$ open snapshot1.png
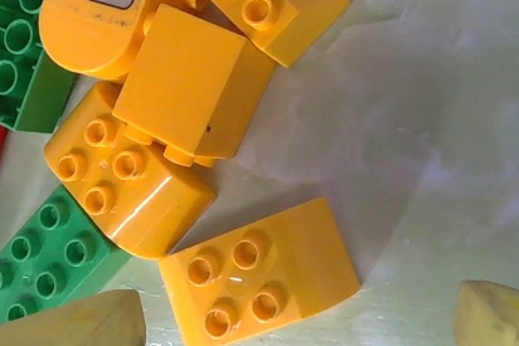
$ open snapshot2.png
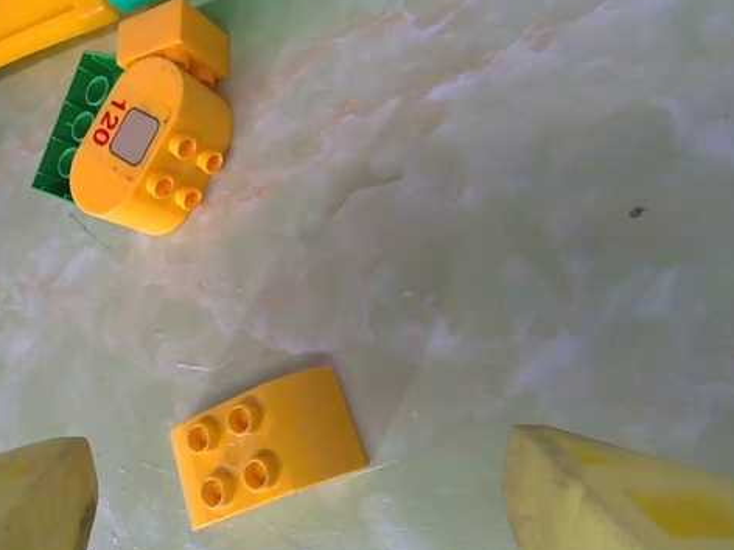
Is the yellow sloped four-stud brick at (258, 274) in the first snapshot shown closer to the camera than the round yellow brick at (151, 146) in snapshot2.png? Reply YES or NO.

YES

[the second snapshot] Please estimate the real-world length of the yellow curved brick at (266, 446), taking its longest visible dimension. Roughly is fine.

59 mm

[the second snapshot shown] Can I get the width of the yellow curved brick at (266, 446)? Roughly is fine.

31 mm

